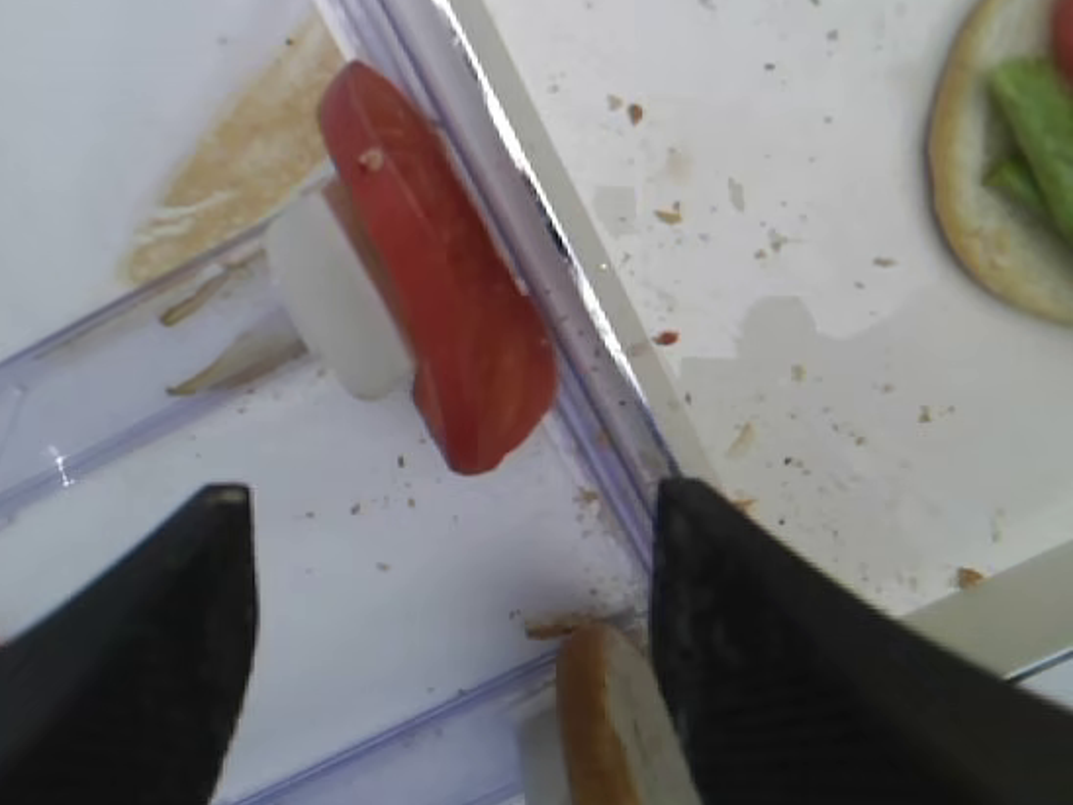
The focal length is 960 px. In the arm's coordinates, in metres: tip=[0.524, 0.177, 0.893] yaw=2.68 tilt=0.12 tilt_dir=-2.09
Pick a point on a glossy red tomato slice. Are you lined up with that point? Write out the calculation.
Glossy red tomato slice: pixel (478, 339)
Where the gripper would land: (448, 390)
Error right in the picture ≈ 0.006 m
Error up in the picture ≈ 0.011 m
Picture right, in the arm's axes = (cos(yaw), sin(yaw)) = (cos(2.68), sin(2.68)) = (-0.895, 0.445)
Picture up, in the arm's axes = (-sin(yaw), cos(yaw)) = (-0.445, -0.895)
Move = error right × picture right + error up × picture up = 0.006 × (-0.895, 0.445) + 0.011 × (-0.445, -0.895) = (-0.010, -0.007) m
Goal = tip + move = (0.524, 0.177) + (-0.010, -0.007) = (0.514, 0.170) m
Length of the move = √((-0.010)² + (-0.007)²) = 0.012 m
Lined up (within 0.02 m)? 0.012 < 0.02, so yes
